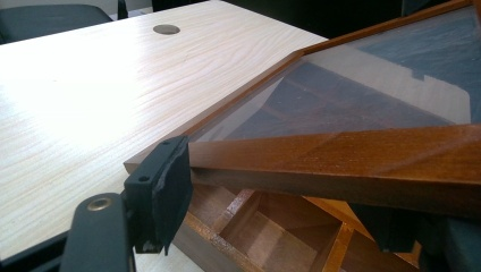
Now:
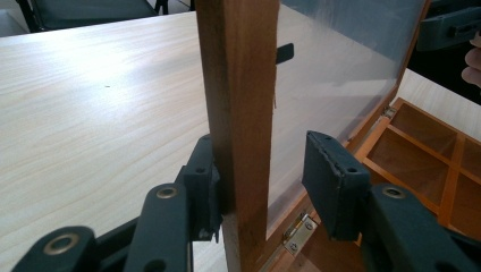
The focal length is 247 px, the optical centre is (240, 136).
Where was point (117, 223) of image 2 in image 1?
[59, 170]
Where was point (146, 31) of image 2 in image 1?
[92, 36]
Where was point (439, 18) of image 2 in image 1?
out of view
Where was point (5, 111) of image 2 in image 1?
out of view
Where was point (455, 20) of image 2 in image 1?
out of view
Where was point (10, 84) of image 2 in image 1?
out of view
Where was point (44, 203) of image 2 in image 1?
[0, 163]
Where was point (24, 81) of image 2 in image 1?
out of view
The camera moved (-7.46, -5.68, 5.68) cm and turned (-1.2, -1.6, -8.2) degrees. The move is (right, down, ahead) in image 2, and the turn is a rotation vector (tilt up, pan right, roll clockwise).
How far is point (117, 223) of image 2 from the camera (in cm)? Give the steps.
In image 1: (59, 170)
Lens distortion: small
Without the rotation = (59, 170) rotated by (1.2, 1.6, 8.2) degrees = (67, 139)
Parallax in y = 139 − 223 = -84 px
Pixels from centre = 139 − 136 = 3 px
Depth = (focal length × move down − pixels from centre × move ahead) / parallax = (247 × (-5.68) − 3 × 5.68) / (-84) = (-1402.96 − 17.04) / (-84) = -1420 / (-84) = 16.9 cm
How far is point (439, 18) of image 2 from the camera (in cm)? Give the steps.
In image 1: out of view, so can't triangulate
Depth ≈ 18.5 cm
